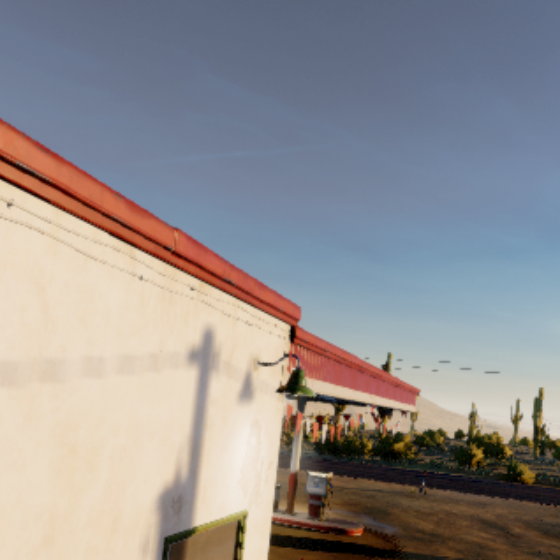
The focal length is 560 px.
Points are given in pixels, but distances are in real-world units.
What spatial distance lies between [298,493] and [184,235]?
19.6 meters

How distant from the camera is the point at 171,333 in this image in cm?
462

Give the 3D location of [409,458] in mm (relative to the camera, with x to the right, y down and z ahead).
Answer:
(8975, 12570, 37821)

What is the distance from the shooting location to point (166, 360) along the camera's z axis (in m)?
4.54

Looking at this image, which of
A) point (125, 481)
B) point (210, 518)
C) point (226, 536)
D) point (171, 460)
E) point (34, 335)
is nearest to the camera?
point (34, 335)

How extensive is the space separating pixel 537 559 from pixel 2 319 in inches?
673

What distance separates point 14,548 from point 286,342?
14.6 feet

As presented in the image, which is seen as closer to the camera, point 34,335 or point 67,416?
point 34,335

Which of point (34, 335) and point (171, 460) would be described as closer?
point (34, 335)

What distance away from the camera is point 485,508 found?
2199cm

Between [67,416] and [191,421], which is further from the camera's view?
[191,421]

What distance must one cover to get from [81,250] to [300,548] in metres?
12.8

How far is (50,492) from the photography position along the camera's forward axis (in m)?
3.28

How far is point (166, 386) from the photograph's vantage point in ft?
14.9

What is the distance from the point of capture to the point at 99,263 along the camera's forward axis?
3.80 metres

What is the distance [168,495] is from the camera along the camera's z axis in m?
4.53

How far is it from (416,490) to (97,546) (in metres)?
24.2

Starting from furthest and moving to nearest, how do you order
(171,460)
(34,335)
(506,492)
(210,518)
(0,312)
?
1. (506,492)
2. (210,518)
3. (171,460)
4. (34,335)
5. (0,312)

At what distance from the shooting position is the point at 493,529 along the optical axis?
61.4 feet

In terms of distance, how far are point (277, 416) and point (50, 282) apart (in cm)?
415

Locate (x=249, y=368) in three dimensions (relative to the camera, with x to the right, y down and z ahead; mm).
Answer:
(-346, 1006, 6084)

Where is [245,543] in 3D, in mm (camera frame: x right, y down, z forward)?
(-400, 3039, 6039)

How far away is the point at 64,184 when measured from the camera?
3.41m
